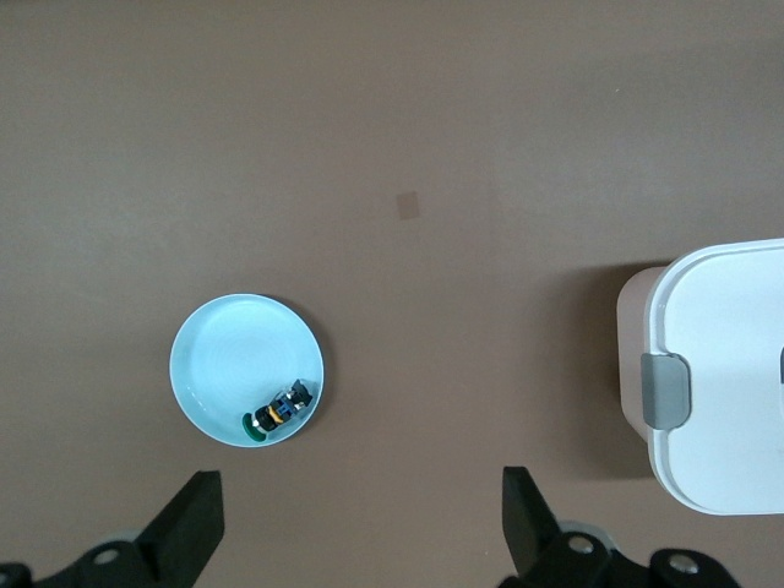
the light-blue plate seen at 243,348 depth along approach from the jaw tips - 407 mm
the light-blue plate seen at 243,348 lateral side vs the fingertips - Left
